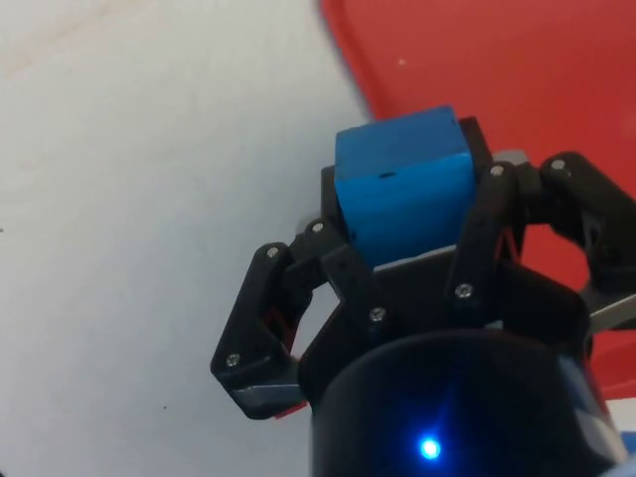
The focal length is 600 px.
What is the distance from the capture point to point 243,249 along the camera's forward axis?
416 millimetres

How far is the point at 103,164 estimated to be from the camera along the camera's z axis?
15.27 inches

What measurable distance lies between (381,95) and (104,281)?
23.3cm

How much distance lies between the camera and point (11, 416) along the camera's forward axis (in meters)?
0.50

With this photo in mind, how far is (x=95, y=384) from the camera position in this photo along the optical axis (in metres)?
0.48

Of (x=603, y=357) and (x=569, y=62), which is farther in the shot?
(x=603, y=357)

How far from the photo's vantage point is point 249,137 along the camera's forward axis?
37.6cm

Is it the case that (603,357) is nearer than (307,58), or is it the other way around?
(307,58)

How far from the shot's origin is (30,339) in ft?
1.51

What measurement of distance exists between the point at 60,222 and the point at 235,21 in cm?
18.1

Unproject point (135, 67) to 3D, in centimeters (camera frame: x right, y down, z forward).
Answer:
(-10.8, -10.7, 35.7)

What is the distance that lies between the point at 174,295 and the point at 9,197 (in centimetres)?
12.5

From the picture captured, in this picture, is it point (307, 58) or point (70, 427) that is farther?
point (70, 427)

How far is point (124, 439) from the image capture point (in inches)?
20.26

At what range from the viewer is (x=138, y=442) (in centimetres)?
51.6

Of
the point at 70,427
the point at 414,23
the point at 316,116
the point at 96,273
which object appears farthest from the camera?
the point at 70,427

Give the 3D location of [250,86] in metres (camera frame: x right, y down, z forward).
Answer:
(-0.041, -0.096, 0.360)

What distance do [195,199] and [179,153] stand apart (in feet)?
0.11

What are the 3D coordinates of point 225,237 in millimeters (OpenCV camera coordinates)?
(-65, -8, 411)

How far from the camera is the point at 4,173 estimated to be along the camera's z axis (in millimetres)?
393

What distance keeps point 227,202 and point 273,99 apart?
7.6 cm

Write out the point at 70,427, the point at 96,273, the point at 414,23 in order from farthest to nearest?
the point at 70,427, the point at 96,273, the point at 414,23

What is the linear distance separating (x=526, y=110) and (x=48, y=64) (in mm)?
282
